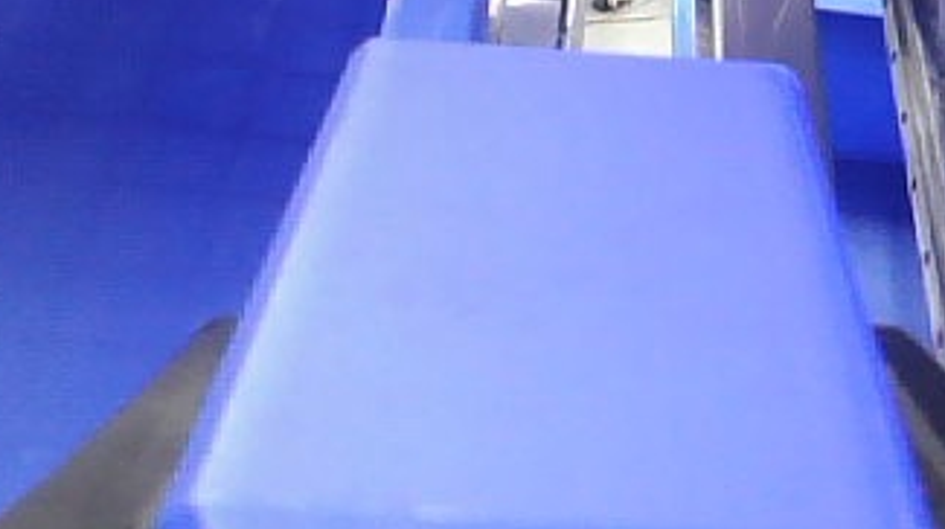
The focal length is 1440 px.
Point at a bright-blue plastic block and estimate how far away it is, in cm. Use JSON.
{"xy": [545, 524], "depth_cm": 7.6}
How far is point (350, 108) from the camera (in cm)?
11.8
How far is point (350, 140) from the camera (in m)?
0.111
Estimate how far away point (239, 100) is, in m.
0.493
